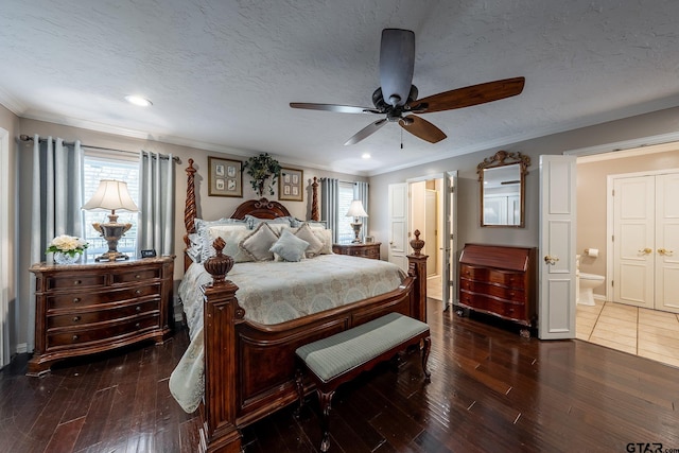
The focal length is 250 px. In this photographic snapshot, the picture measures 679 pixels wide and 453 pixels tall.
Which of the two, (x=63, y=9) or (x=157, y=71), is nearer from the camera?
(x=63, y=9)

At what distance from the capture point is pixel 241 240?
2.99 meters

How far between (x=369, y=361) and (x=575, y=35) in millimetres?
2454

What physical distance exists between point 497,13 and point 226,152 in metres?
3.54

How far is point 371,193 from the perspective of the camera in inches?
220

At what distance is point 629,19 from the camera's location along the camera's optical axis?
54.7 inches

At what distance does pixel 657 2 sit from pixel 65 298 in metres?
4.69

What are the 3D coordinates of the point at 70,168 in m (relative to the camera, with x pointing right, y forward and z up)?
(-2.96, 2.72, 0.64)

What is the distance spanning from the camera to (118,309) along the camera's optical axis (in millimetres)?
2502

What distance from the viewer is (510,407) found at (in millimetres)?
1816

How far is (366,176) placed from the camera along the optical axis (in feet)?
18.4

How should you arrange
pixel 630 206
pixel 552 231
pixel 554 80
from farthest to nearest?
pixel 630 206 → pixel 552 231 → pixel 554 80

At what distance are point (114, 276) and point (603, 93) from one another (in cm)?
492

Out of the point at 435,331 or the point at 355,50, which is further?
the point at 435,331

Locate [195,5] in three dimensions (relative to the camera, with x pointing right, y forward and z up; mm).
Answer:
(-750, 1290, 1151)

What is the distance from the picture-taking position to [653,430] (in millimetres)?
1614

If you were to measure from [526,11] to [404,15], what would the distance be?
0.65m

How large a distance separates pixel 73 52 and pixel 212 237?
71.5 inches

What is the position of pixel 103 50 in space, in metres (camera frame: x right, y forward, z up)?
(-1.56, 1.63, 1.16)

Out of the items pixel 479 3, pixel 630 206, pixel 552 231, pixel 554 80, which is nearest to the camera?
pixel 479 3

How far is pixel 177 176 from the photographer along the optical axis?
11.1ft

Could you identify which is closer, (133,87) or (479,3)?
(479,3)

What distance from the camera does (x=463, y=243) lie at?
12.9ft
